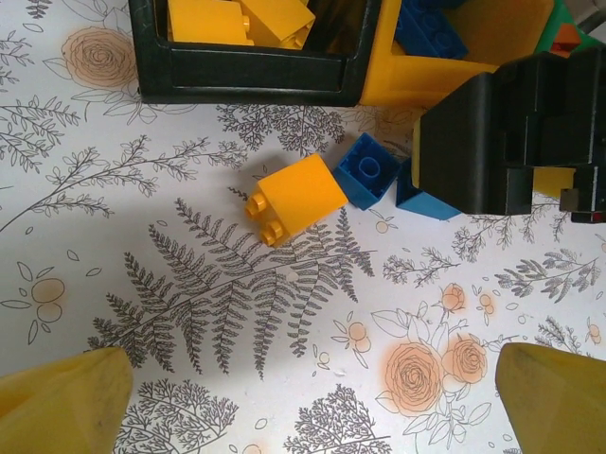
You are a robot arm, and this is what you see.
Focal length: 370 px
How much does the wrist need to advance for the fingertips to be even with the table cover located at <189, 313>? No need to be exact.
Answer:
approximately 8 centimetres
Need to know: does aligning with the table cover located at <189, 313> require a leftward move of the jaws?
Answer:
yes
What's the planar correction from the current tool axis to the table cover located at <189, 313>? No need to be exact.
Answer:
left 6 centimetres / down 5 centimetres
